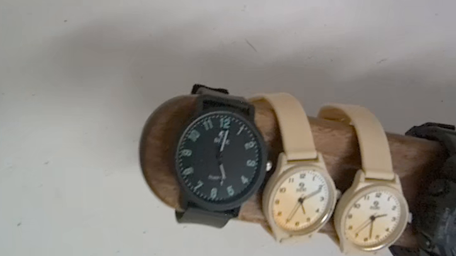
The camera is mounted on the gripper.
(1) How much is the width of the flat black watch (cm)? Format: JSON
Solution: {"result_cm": 4.0}
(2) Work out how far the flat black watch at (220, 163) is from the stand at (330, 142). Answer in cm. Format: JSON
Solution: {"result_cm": 5.3}
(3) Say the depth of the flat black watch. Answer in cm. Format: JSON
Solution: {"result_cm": 17.7}
